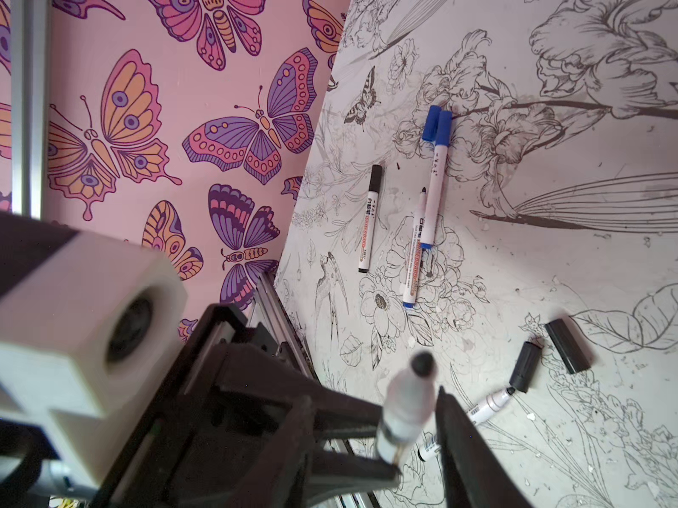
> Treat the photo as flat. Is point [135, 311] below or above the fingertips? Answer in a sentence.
In the photo, point [135, 311] is above the fingertips.
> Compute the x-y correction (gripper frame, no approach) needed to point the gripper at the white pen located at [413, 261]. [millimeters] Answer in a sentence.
The sideways and vertical offset from the gripper's axis to the white pen located at [413, 261] is 47 millimeters right and 67 millimeters down.
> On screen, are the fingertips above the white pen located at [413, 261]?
No.
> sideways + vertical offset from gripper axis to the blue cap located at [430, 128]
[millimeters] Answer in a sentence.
The alignment correction needed for the blue cap located at [430, 128] in gripper coordinates is 66 millimeters right and 55 millimeters up.
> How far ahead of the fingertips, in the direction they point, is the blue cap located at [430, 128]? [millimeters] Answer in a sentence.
The forward offset of the blue cap located at [430, 128] from the gripper's fingertips along the tool axis is 273 millimeters.
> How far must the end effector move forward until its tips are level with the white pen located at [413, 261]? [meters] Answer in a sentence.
Along the tool axis, the white pen located at [413, 261] sits beyond the tool tip by 0.214 meters.
